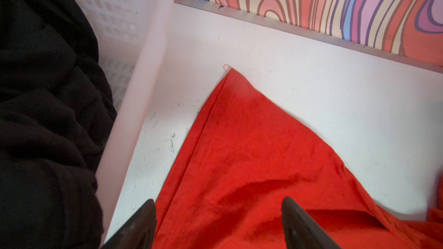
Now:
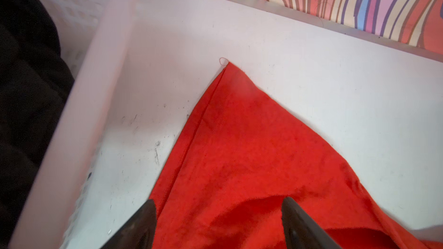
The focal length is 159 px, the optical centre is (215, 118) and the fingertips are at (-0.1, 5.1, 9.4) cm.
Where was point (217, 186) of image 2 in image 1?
[223, 171]
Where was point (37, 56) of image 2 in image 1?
[84, 63]
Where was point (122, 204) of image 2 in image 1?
[144, 184]
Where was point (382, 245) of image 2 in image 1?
[368, 223]
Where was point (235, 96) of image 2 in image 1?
[237, 97]
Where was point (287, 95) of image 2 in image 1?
[282, 96]
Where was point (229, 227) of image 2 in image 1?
[233, 205]
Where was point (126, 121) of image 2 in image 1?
[148, 117]
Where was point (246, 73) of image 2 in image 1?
[246, 77]
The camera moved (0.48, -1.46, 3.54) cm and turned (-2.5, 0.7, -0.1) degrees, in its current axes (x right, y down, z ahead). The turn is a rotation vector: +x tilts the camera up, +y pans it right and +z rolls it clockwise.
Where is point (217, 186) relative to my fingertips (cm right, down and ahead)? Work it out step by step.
In image 1: (223, 171)
Lens distortion: small
With the camera's turn undone = (223, 171) rotated by (2.5, -0.7, 0.1) degrees = (221, 163)
Parallax in y = 163 - 186 = -23 px
Pixels from centre = 163 - 118 = 45 px
Depth = (focal length · move down - pixels from centre · move ahead) / parallax = (159 · (-1.46) - 45 · 3.54) / (-23) = (-232.14 - 159.3) / (-23) = -391.44 / (-23) = 17.0 cm
Right of the camera ≈ 0.2 cm
Down from the camera ≈ 6.7 cm
From the fingertips = (right, down, depth) - fingertips = (0.2, 6.7, 17.0) - (-0.1, 5.1, 9.4) = (0.3, 1.6, 7.6) cm
Would the fingertips close on that exact spot? no
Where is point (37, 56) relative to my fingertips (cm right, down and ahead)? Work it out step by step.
In image 1: (84, 63)
Lens distortion: small
With the camera's turn undone = (84, 63) rotated by (2.5, -0.7, 0.1) degrees = (79, 54)
Parallax in x = 79 - 37 = 42 px
Pixels from centre = 79 - 215 = -136 px
Depth = (focal length · move right - pixels from centre · move ahead) / parallax = (159 · 0.48 - (-136) · 3.54) / 42 = (76.32 - (-481.44)) / 42 = 557.76 / 42 = 13.3 cm
Right of the camera ≈ -14.9 cm
Down from the camera ≈ -4.9 cm
From the fingertips = (right, down, depth) - fingertips = (-14.9, -4.9, 13.3) - (-0.1, 5.1, 9.4) = (-14.8, -10.0, 3.9) cm
Would the fingertips close on that exact spot? no
